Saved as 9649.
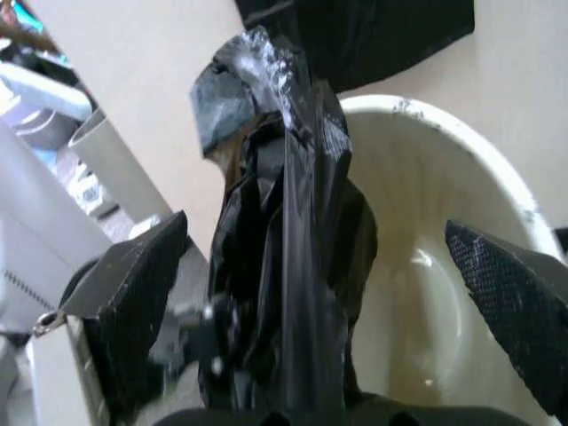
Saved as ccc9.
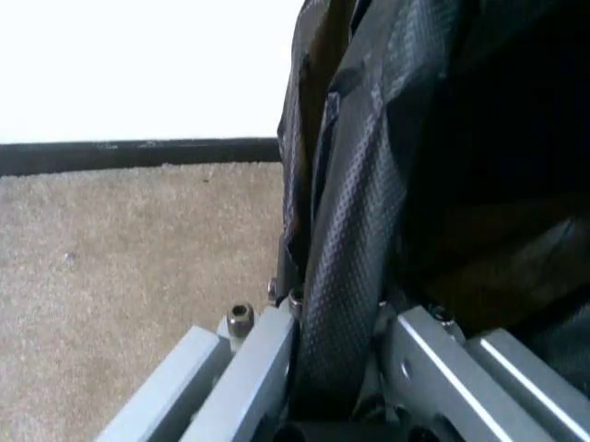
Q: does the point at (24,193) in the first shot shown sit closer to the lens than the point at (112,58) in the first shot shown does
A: Nope.
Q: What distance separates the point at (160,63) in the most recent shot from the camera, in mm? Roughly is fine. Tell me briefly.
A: Depth: 423 millimetres.
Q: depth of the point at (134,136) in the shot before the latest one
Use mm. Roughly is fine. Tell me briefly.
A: Roughly 659 millimetres.
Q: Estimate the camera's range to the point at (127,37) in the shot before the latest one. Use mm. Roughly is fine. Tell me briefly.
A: Estimated at 524 millimetres.
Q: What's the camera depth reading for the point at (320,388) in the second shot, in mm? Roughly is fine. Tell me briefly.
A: About 79 millimetres.
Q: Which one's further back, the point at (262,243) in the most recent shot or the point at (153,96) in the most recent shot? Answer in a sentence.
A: That's the point at (262,243) in the most recent shot.
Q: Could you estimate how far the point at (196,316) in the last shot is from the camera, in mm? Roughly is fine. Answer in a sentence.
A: The point at (196,316) in the last shot sits about 495 millimetres away.
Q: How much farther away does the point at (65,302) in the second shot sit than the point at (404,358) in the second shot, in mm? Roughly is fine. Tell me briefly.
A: Just about 383 millimetres.
